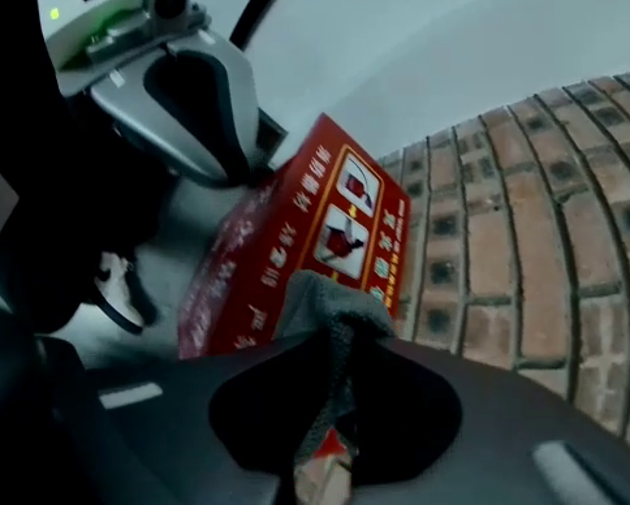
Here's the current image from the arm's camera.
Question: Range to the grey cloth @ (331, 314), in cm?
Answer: 10.5cm

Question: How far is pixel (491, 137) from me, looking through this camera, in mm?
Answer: 218mm

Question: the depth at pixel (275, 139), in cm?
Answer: 68.2cm

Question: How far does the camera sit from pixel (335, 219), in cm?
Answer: 19.7cm

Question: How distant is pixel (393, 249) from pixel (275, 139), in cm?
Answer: 66.1cm

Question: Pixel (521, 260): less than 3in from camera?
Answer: no

